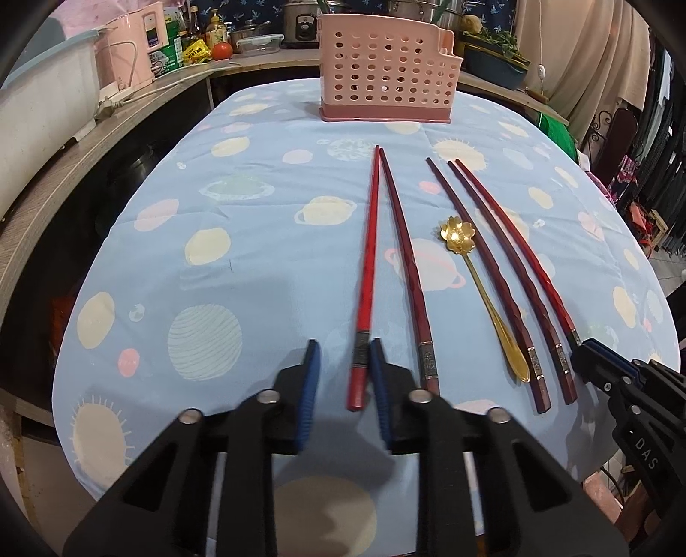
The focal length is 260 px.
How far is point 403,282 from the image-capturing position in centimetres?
15.3

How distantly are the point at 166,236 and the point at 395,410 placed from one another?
0.196 metres

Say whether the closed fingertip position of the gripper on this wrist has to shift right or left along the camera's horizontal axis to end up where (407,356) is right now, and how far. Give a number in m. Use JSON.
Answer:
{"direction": "right", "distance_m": 0.033}

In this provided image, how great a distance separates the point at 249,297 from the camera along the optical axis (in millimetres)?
144

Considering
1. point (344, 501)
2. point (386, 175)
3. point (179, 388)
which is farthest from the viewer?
point (386, 175)

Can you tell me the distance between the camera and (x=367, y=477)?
92mm

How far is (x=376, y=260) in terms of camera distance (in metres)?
0.161

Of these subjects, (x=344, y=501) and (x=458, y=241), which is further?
(x=458, y=241)

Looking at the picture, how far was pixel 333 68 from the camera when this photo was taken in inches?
9.17

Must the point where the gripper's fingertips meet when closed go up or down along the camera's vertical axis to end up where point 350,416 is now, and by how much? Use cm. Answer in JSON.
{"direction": "down", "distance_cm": 2.9}

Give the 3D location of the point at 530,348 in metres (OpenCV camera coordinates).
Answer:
(0.109, 0.041, 0.122)

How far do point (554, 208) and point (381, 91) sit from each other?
0.793 feet

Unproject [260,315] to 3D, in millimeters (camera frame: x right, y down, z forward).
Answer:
(-45, 20, 138)

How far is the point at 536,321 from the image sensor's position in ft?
0.450

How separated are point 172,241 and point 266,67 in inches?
22.52

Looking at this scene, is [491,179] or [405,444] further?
[491,179]

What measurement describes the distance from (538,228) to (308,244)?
0.202m

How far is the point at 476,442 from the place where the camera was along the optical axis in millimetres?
62

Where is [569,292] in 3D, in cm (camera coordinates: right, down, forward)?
(17.7, 1.2, 15.0)

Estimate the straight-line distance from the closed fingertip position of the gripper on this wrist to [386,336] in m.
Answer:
0.023

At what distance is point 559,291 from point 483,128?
292 millimetres

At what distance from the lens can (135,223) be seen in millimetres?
180

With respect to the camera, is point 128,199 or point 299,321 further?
point 128,199

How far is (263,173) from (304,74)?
505 millimetres

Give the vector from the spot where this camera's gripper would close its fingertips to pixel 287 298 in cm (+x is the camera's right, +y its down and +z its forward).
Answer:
(-3.1, -2.3, 1.3)

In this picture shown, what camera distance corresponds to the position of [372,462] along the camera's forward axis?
0.317 feet

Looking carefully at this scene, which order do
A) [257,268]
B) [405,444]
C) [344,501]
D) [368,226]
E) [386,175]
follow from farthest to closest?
[386,175] → [368,226] → [257,268] → [344,501] → [405,444]
